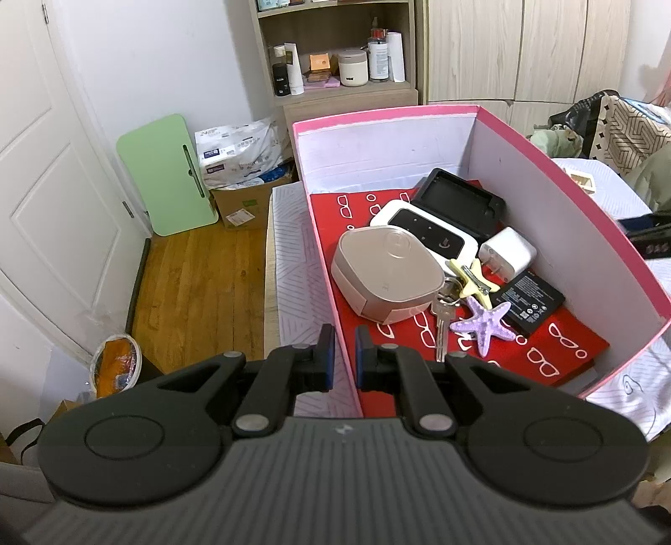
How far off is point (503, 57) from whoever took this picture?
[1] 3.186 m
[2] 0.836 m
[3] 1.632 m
[2] 0.836 m
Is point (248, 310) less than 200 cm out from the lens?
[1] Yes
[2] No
[1] Yes
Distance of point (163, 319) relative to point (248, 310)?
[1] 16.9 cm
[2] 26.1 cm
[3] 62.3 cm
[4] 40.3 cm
[4] 40.3 cm
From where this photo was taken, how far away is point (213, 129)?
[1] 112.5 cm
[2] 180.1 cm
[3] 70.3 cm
[1] 112.5 cm
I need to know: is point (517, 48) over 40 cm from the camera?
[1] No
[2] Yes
[2] Yes
